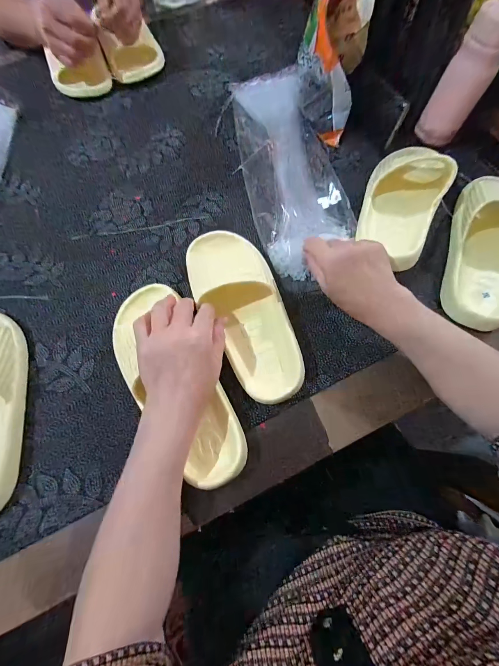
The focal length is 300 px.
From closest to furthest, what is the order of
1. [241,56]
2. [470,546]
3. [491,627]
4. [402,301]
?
[491,627]
[470,546]
[402,301]
[241,56]

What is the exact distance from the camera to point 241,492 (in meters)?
0.327

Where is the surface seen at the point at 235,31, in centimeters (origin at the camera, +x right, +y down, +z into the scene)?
(-2.9, -64.3, 63.6)

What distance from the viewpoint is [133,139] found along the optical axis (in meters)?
0.534

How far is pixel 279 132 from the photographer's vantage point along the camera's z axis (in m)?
0.512

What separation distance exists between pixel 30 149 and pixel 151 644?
27.55 inches

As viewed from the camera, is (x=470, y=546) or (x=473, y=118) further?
(x=473, y=118)

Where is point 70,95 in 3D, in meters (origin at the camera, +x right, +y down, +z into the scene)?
(-0.337, -0.447, 0.562)

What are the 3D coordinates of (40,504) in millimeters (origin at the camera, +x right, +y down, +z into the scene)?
(-225, 184, 320)

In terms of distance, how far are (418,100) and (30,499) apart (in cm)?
77.0

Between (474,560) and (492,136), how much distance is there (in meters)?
0.623

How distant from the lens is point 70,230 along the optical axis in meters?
0.456

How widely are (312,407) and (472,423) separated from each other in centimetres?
17.1

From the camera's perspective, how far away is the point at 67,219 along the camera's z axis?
1.514 ft

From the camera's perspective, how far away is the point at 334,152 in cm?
50.0

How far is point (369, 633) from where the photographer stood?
8.93 inches

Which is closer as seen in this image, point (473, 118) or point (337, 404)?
point (337, 404)

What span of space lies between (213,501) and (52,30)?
756 millimetres

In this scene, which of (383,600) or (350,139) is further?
(350,139)

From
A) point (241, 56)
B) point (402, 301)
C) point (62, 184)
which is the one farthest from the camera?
point (241, 56)

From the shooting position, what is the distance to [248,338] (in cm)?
36.2

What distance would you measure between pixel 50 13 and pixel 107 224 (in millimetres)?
361

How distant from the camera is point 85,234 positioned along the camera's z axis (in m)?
0.455
